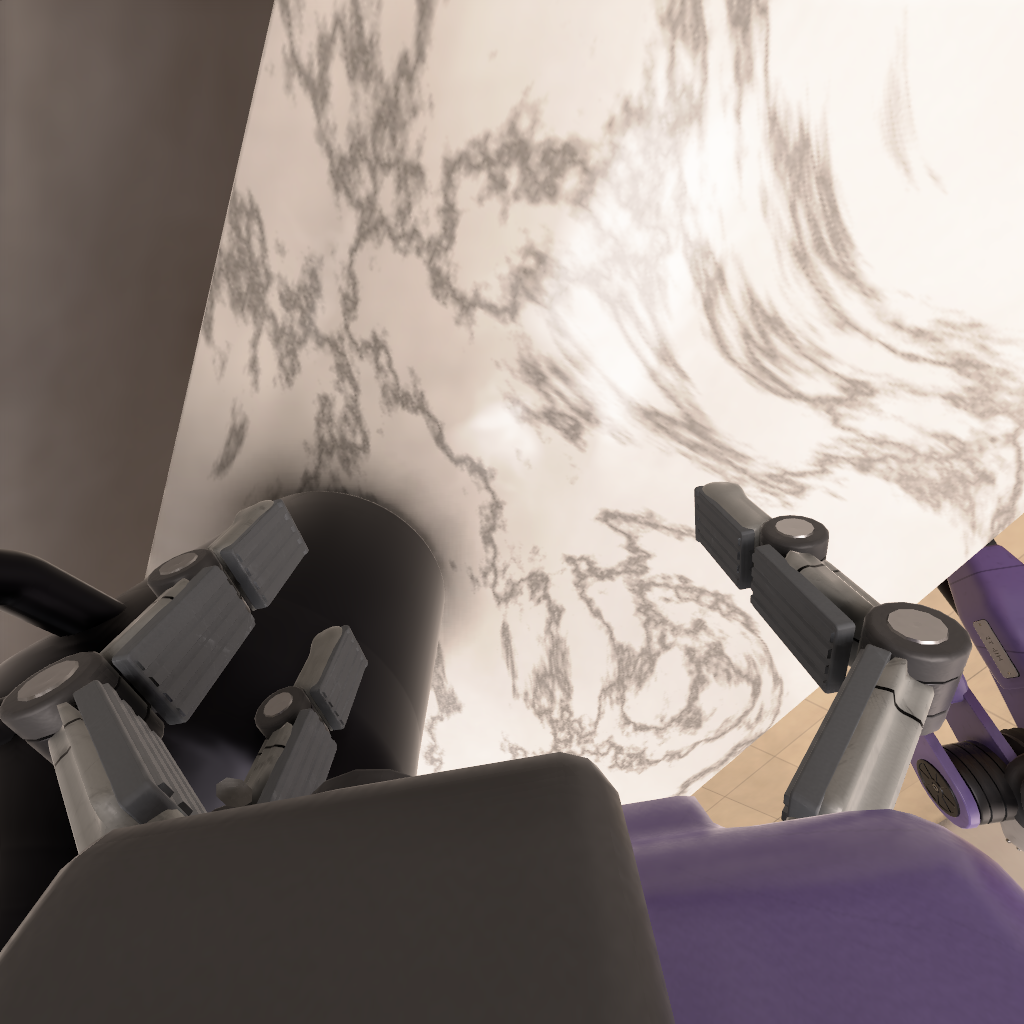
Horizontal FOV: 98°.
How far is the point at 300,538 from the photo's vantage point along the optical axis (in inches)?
5.70

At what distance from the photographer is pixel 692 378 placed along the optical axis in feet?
1.08

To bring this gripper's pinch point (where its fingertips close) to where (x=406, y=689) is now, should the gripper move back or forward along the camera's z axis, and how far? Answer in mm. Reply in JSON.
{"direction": "forward", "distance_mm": 102}

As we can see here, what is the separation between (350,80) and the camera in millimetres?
264

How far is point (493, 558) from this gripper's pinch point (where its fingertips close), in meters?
0.25

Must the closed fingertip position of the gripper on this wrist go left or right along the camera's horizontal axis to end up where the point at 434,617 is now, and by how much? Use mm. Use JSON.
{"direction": "left", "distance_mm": 58}

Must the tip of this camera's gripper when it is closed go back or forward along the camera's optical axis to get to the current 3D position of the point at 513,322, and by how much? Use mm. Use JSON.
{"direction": "forward", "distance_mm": 163}

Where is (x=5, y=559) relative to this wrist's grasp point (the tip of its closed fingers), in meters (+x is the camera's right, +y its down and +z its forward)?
(-0.186, 0.004, 0.011)

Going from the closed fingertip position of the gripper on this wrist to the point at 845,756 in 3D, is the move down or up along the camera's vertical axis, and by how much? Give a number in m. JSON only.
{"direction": "down", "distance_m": 0.023}

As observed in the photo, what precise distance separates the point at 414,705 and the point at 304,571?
0.10 m

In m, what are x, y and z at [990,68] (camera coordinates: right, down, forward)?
(0.272, -0.252, 0.252)

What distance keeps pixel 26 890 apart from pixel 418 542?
0.26m

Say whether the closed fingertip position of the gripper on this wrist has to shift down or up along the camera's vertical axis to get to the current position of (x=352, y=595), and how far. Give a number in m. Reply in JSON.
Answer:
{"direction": "down", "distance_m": 0.035}

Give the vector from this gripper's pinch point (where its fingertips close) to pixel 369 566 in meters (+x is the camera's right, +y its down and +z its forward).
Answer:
(-0.092, 0.022, 0.138)

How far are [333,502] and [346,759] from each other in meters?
0.20

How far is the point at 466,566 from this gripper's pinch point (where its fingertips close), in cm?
25.7

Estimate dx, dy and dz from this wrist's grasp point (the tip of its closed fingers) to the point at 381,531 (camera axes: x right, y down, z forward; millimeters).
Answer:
(-97, 1, 181)

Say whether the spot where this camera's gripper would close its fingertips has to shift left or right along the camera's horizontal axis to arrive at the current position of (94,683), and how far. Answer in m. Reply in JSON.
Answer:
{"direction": "left", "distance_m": 0.071}

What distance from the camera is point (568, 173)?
0.916 ft

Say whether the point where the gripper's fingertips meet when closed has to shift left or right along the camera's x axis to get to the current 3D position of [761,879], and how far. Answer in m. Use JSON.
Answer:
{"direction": "right", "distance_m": 0.021}
